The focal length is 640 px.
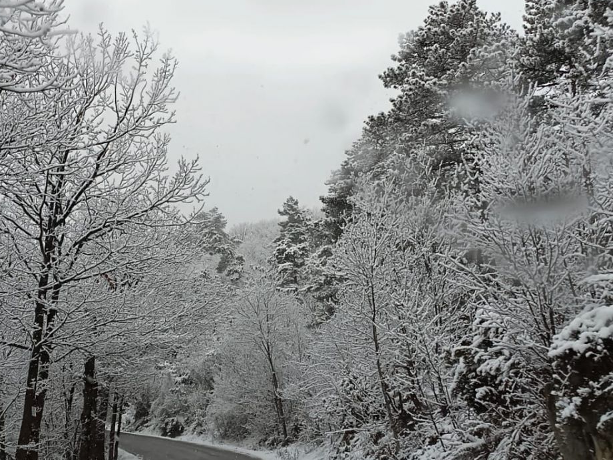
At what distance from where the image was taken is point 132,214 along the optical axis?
554 inches

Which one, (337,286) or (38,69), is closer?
(38,69)

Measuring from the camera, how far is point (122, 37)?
1430 cm

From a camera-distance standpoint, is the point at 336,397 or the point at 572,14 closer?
the point at 572,14

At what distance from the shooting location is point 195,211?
15.3 m

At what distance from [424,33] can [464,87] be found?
4.11m

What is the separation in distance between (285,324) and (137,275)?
1861 centimetres

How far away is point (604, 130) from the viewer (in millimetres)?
6869

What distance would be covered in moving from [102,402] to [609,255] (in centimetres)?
1867

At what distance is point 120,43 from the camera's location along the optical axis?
14.2 m

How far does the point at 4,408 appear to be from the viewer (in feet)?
46.9

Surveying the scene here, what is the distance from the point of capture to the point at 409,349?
50.3 feet

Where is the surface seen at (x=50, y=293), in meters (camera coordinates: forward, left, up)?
(13.62, 5.57, -1.35)

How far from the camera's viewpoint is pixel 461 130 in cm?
1728

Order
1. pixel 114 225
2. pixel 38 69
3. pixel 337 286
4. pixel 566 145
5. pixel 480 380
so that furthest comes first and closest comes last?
1. pixel 337 286
2. pixel 114 225
3. pixel 480 380
4. pixel 566 145
5. pixel 38 69

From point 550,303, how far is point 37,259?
9.77 metres

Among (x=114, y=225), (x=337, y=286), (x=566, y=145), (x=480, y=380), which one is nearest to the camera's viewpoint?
(x=566, y=145)

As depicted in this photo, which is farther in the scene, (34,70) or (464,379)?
(464,379)

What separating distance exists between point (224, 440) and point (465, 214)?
34.4 metres

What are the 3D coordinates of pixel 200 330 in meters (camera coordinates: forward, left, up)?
(23.73, 3.96, -3.60)

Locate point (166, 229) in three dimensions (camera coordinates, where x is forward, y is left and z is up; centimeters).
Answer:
(1536, 343, 5)

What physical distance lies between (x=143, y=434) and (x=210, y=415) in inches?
536

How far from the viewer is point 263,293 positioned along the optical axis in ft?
108
